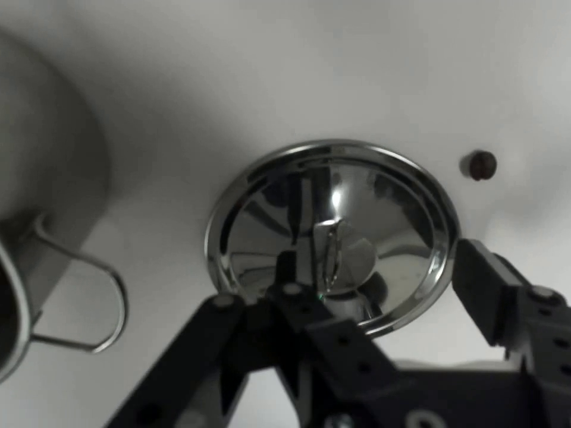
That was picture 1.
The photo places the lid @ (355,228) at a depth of 16.6 cm.
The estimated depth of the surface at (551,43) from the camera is 13.7 cm.
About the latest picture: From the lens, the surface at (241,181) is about 15.8 cm away.
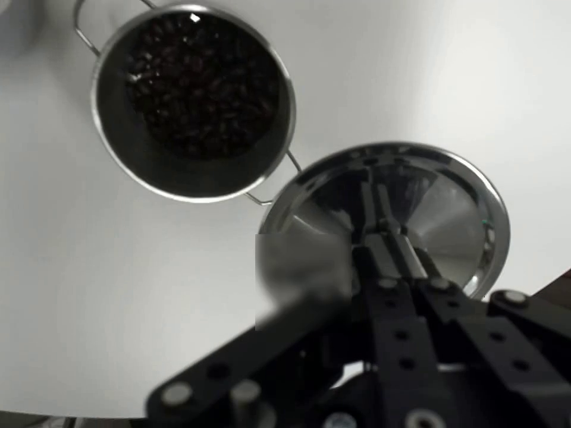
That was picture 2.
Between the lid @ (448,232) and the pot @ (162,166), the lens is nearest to the lid.
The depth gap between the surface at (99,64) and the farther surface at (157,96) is 5.4 cm.
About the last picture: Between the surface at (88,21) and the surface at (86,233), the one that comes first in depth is the surface at (88,21).
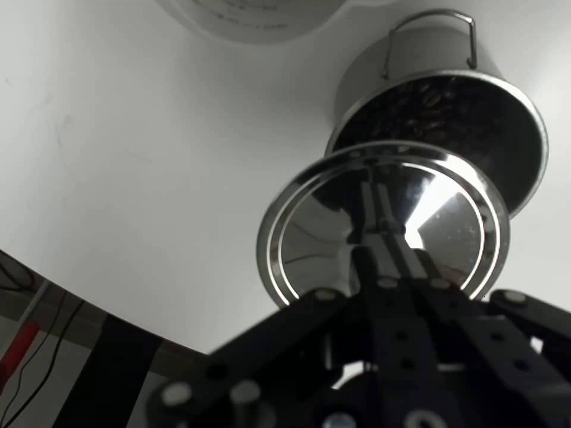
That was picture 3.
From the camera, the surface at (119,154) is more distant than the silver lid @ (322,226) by 10.9 cm.
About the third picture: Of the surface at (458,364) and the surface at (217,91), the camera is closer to the surface at (458,364).
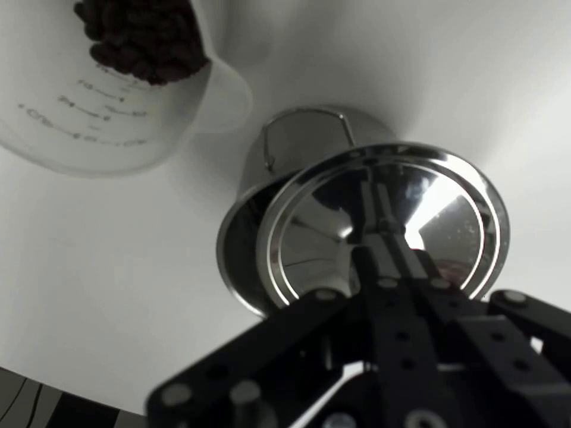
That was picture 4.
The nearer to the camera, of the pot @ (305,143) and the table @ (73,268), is the pot.
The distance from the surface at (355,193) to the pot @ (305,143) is 6.1 cm.
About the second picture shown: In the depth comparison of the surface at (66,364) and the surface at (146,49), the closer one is the surface at (146,49).
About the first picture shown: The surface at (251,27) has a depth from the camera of 13.6 cm.
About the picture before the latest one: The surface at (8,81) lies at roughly 27.2 cm from the camera.
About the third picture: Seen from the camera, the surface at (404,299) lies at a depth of 11.8 cm.
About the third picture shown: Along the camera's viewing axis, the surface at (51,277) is 39.2 cm out.
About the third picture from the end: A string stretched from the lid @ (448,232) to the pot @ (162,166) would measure 16.2 cm.
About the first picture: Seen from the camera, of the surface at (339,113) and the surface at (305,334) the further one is the surface at (339,113).
